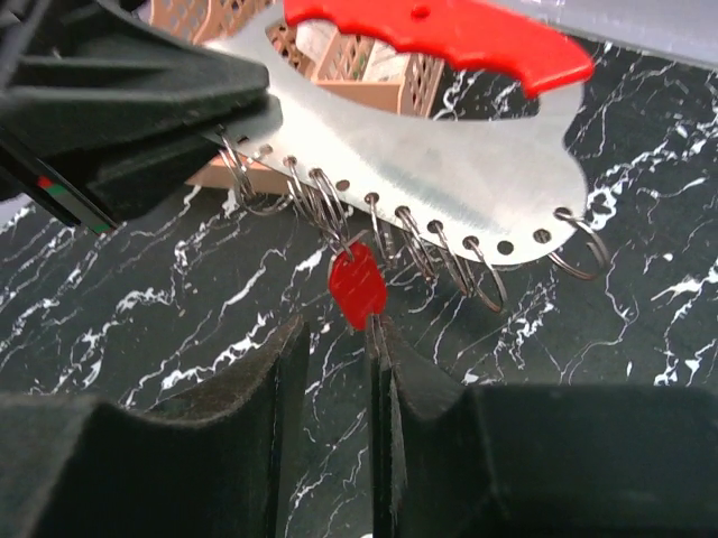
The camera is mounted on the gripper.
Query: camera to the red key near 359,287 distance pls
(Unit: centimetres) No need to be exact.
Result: 16 centimetres
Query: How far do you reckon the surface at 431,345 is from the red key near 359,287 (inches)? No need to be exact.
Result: 8 inches
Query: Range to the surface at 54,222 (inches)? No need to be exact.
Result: 21 inches
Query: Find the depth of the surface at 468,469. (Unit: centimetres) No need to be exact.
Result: 4 centimetres
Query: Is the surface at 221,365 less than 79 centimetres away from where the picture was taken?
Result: yes
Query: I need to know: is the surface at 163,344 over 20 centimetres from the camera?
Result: yes
